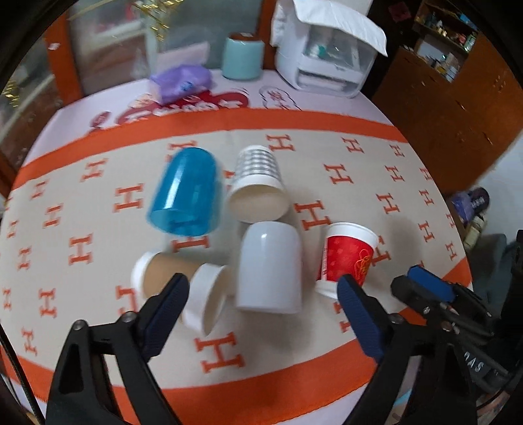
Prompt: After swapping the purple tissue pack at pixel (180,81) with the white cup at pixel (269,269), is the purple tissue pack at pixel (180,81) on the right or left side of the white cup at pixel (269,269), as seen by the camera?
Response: right

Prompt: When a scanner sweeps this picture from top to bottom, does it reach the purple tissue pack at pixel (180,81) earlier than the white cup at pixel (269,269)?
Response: yes

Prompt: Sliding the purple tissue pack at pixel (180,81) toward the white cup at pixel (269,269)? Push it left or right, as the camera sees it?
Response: right

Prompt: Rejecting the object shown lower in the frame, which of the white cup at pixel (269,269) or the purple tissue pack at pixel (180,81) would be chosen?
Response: the purple tissue pack

